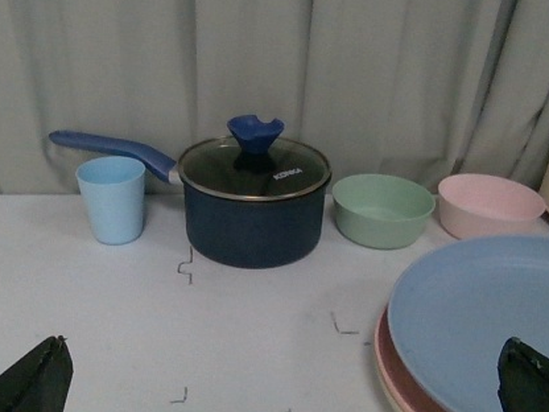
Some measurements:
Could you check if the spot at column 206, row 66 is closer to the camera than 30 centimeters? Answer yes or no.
No
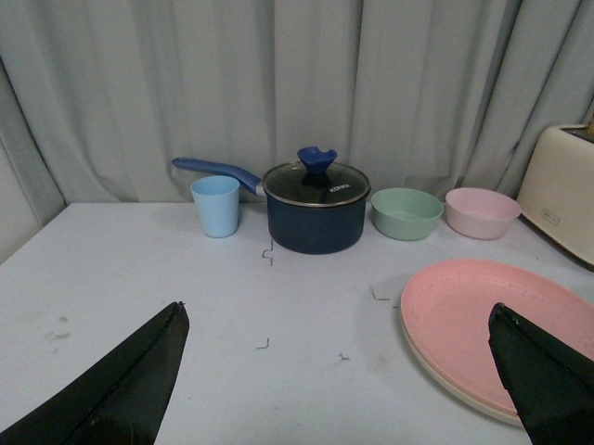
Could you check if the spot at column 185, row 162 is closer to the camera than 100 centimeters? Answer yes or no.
Yes
